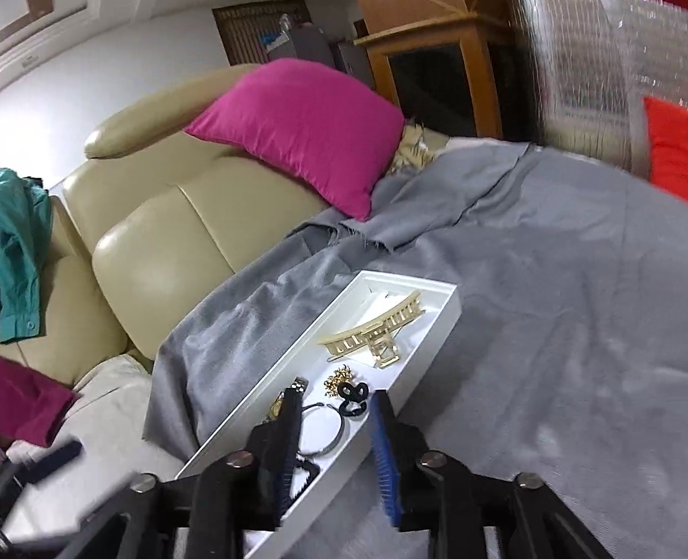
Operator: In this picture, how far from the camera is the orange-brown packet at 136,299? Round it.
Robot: Not in frame.
Operator: Locate the magenta cushion with one point.
Robot: 305,131
Operator: I'd like to know the distance between the grey blanket at 564,337 and the point at 127,250. Round it.
Robot: 68 cm.
